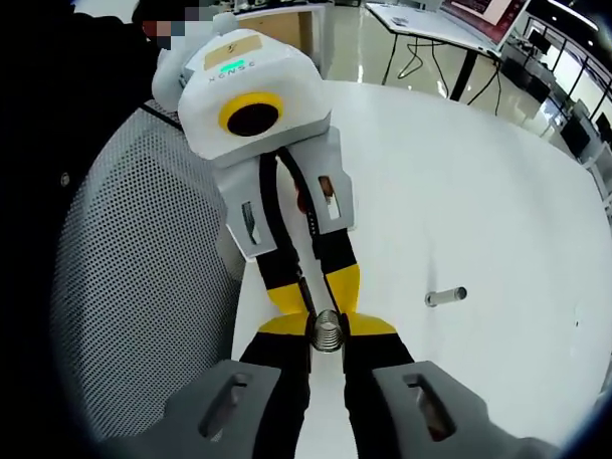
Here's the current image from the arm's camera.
Q: How much farther into the scene does pixel (247, 280) lie than the spring @ (328, 326)? Roughly is fine.
A: approximately 10 cm
Q: What's the depth to pixel (352, 286)? Roughly is fine.
A: approximately 12 cm
Q: Would you say pixel (200, 343) is behind pixel (419, 117), depth-wise, from the camera's view?
A: nope
Q: I'm checking: pixel (173, 138) further than 9 cm from the camera?
A: yep
